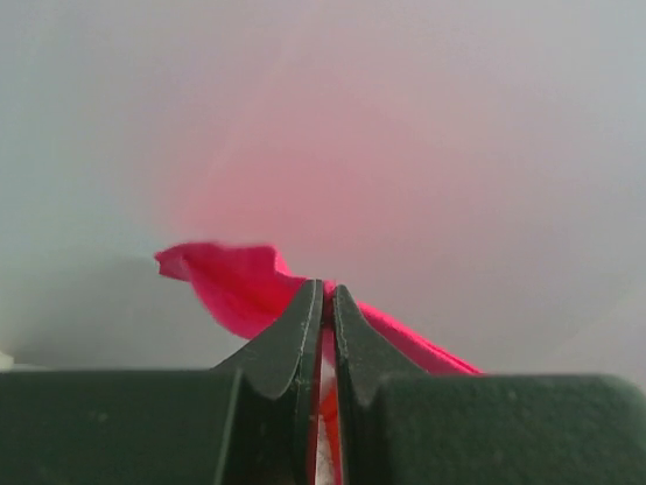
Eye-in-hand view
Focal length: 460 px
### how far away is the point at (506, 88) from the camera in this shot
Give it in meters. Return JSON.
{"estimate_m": 0.517}

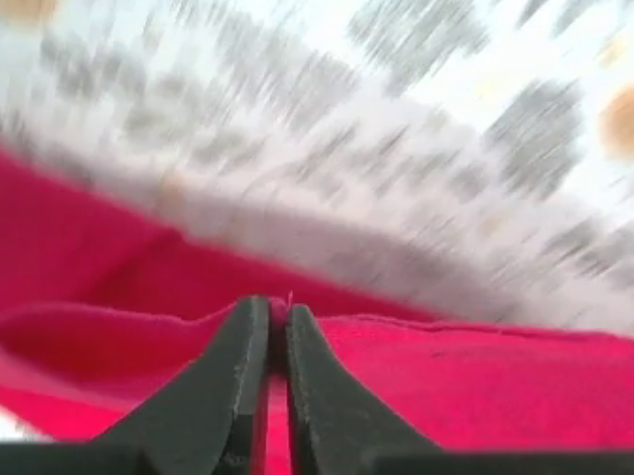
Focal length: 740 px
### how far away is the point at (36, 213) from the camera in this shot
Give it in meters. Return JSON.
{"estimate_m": 0.319}

